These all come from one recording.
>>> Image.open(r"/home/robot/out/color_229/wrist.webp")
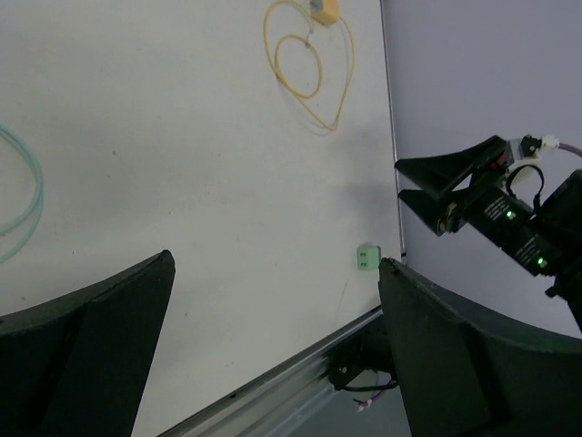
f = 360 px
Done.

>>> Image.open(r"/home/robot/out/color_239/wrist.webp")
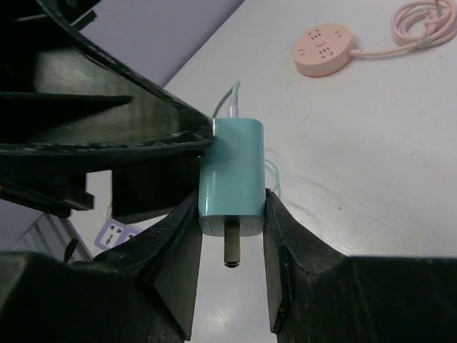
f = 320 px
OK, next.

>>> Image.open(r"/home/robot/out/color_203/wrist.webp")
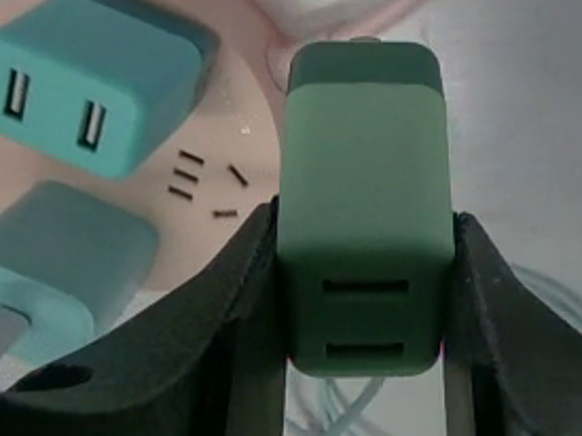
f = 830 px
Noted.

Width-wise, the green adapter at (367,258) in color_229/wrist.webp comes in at 5 centimeters.
